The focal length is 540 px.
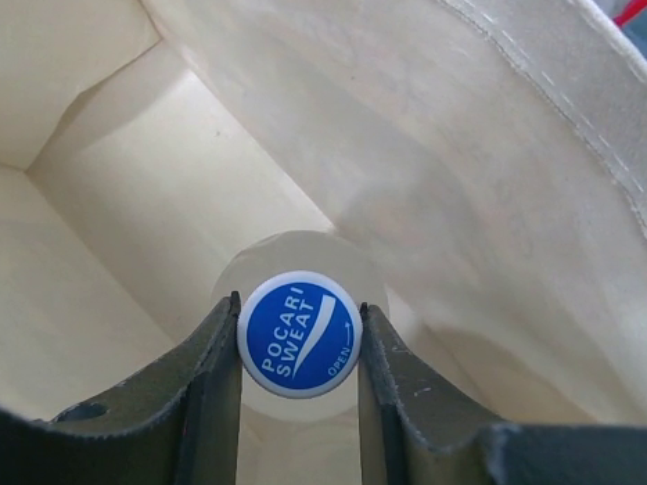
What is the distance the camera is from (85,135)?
1.088 ft

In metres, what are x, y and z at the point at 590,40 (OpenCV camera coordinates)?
(0.045, -0.034, 0.090)

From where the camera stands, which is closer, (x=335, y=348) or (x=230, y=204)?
(x=335, y=348)

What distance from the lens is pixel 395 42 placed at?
0.131 metres

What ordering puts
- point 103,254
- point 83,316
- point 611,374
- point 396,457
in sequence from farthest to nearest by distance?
point 103,254 > point 83,316 > point 611,374 > point 396,457

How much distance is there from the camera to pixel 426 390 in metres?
0.089

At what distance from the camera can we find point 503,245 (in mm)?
169

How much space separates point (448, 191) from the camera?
0.589 ft

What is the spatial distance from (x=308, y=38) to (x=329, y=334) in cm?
9.5

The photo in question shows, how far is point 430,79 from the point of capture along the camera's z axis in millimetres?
135

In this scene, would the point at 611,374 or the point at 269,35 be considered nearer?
the point at 611,374

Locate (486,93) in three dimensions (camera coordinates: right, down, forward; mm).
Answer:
(37, -33, 121)

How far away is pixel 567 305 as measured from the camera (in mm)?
151

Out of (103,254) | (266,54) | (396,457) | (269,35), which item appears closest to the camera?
(396,457)

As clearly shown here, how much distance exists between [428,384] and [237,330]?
0.045 metres

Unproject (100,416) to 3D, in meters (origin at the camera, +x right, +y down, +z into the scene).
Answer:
(-0.027, 0.021, 0.066)

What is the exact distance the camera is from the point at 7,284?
22.6cm

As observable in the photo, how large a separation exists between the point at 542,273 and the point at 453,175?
3.9 cm

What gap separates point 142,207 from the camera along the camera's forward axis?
0.332 metres

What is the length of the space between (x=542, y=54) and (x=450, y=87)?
0.107 feet

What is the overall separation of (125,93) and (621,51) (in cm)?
30.5

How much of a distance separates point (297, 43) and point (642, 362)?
0.135 m

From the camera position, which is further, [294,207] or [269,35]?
[294,207]
